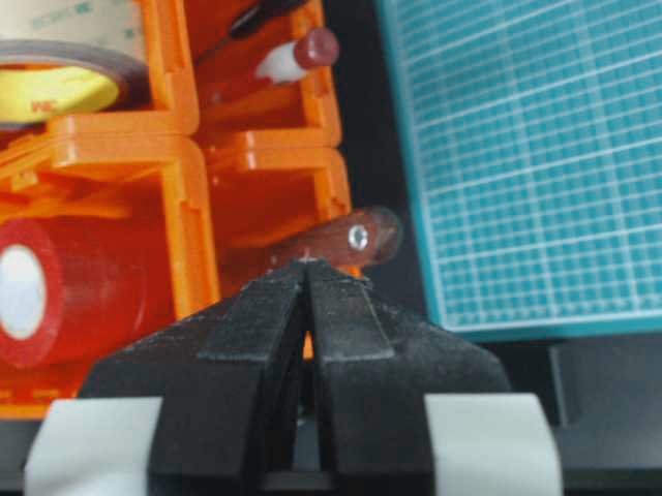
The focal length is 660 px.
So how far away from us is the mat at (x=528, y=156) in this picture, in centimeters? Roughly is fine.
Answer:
Depth: 43 centimeters.
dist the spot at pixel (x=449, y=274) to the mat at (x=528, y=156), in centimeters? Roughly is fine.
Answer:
Just about 10 centimeters.
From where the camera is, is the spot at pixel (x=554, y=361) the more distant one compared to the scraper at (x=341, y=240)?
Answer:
Yes.
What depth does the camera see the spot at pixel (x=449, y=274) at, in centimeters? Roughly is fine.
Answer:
It's about 47 centimeters away.
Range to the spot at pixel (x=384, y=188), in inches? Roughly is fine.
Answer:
The depth is 20 inches.
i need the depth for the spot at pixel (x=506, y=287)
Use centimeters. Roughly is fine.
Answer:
Roughly 44 centimeters from the viewpoint.
